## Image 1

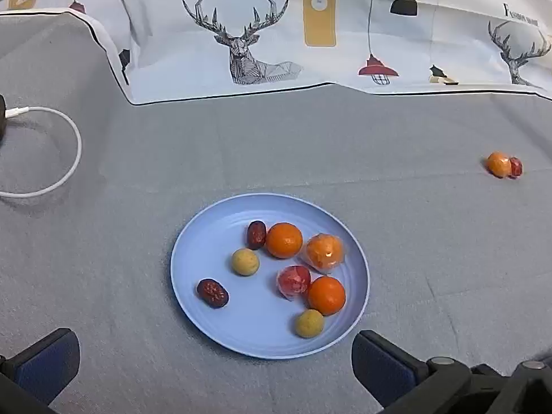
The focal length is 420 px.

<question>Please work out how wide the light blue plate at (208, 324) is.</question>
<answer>195 millimeters.</answer>
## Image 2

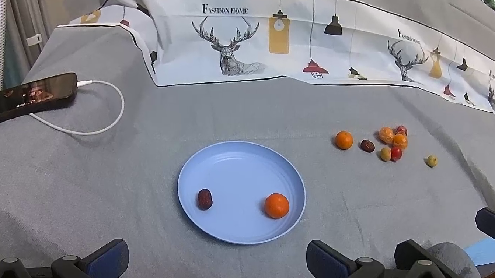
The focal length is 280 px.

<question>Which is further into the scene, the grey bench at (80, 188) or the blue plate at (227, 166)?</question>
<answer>The blue plate.</answer>
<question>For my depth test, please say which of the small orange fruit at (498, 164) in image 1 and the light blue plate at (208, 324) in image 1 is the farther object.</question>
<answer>The small orange fruit.</answer>
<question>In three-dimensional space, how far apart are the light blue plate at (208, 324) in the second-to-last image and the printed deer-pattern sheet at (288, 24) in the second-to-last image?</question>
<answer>557 millimeters.</answer>
